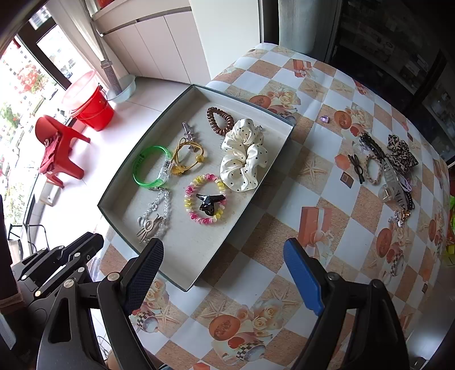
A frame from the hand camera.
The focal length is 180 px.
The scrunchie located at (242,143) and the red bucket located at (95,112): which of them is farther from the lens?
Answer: The red bucket, it's more distant.
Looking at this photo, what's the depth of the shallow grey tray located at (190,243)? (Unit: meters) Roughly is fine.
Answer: Maybe 0.25 m.
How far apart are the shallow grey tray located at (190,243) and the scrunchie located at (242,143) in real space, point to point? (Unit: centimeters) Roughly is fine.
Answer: approx 17 cm
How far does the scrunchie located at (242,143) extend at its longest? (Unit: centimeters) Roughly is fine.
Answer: I'd guess 10 cm.
